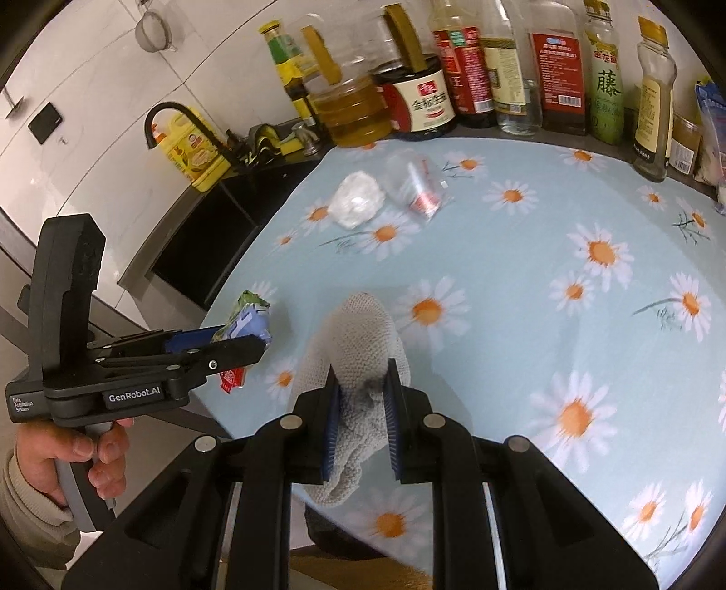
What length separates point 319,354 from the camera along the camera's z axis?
0.415ft

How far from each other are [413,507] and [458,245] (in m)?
0.203

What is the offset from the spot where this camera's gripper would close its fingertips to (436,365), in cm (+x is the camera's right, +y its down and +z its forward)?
(5.1, 0.7, 5.2)

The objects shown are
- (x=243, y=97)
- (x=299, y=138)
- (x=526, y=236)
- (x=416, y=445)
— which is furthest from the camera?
(x=243, y=97)

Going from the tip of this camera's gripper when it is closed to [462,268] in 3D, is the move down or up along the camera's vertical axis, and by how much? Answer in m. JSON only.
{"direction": "up", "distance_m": 0.063}

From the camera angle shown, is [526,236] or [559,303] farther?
[526,236]

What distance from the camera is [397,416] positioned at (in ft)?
0.266

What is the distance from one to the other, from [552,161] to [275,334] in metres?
0.353

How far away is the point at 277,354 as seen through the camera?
0.241 metres

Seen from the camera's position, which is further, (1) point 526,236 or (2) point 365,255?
(2) point 365,255

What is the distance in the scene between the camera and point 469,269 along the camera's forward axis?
208 mm

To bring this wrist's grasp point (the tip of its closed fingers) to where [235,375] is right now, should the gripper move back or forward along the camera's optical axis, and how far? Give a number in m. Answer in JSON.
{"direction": "forward", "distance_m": 0.047}

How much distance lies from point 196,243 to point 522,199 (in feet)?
2.349

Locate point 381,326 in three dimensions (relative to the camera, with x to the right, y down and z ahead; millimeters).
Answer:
(10, 12, 125)

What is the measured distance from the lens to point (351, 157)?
14.99 inches

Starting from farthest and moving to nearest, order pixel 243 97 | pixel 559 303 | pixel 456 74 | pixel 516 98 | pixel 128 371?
pixel 243 97
pixel 456 74
pixel 516 98
pixel 559 303
pixel 128 371

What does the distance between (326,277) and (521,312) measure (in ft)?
0.576

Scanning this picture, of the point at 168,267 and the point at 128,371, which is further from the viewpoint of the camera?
the point at 168,267

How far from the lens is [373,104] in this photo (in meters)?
0.338

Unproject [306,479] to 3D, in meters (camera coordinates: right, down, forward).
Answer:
(-0.014, 0.047, 0.062)

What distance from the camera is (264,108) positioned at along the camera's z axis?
1.718ft

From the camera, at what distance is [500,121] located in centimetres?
27.6

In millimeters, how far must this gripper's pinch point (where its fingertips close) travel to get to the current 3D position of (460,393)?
76

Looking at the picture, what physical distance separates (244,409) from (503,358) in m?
0.217

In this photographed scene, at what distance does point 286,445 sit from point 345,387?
0.149ft

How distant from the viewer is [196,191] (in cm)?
63.3

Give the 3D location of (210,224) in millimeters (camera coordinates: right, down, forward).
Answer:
(-399, -205, 650)
